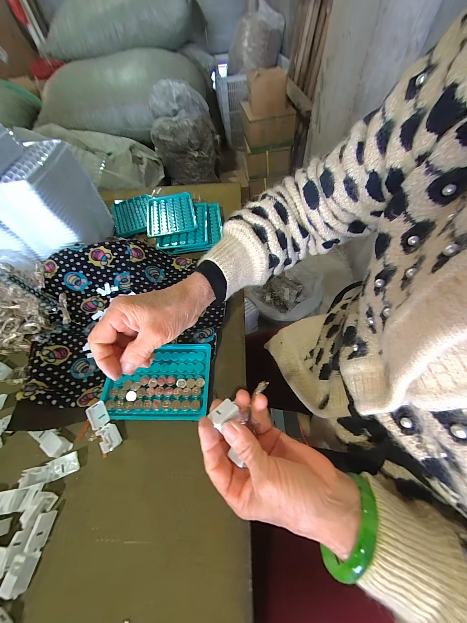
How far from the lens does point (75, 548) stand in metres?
0.217

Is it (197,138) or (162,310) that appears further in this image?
(197,138)

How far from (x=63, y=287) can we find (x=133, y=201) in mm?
271

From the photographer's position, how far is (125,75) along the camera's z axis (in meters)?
1.519

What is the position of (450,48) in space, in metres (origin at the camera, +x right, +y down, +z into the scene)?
(0.160, -0.194, 0.168)

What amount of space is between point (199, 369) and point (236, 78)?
2.755 metres

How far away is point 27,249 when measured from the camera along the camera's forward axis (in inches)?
14.74

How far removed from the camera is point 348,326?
27.3 centimetres

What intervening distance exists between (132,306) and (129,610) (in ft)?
0.856

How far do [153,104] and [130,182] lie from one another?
55.2 cm

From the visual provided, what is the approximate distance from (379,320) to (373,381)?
0.057 meters

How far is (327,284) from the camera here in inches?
49.62

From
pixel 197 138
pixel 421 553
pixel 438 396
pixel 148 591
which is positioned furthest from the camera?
pixel 197 138

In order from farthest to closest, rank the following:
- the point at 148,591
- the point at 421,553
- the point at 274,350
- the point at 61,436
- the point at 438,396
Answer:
the point at 274,350 → the point at 61,436 → the point at 148,591 → the point at 421,553 → the point at 438,396

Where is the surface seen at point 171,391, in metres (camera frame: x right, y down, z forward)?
(-0.076, 0.098, 0.278)

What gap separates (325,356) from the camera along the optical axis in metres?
0.338

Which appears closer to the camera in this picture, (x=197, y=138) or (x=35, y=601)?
(x=35, y=601)

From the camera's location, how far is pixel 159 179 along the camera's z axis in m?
1.575

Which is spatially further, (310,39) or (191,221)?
(310,39)

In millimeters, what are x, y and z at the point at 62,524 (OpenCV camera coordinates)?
(-170, 212, 227)

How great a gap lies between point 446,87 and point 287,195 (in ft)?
0.533

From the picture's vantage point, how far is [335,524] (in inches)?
6.78

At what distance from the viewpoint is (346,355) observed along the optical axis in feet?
0.816
